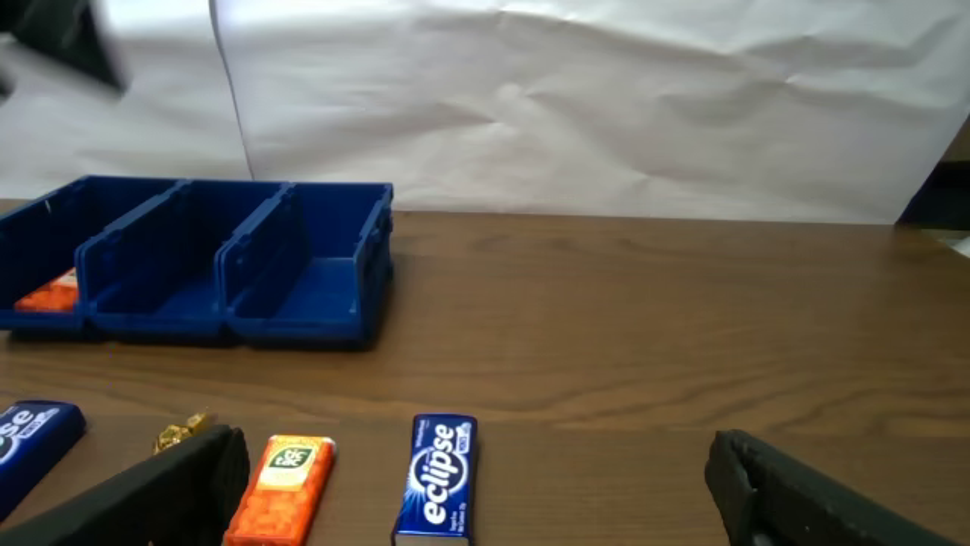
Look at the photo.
### is the gripper right of the tray at (309,281)
Reply YES or NO.
YES

### Is the fingertip distance to the orange candy at (284,466) shorter than 10 cm? Reply YES or NO.
NO

### By how much should the gripper move forward to bring its tips level with the tray at (309,281)?
Around 32.8 cm

